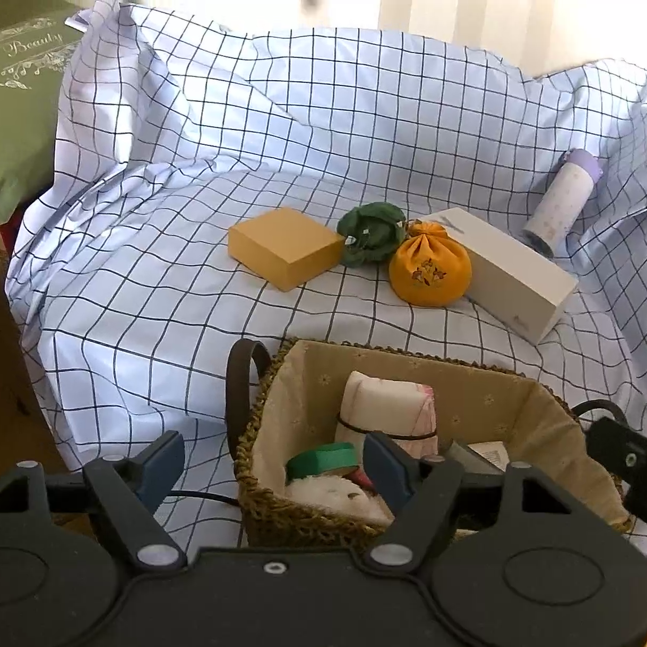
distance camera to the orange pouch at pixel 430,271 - 333 mm
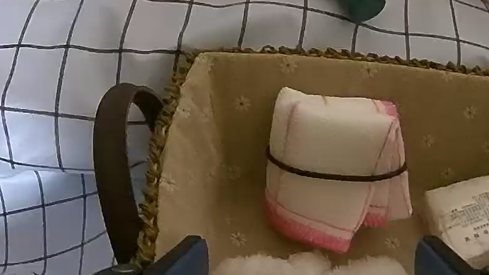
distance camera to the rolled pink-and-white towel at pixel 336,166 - 232 mm
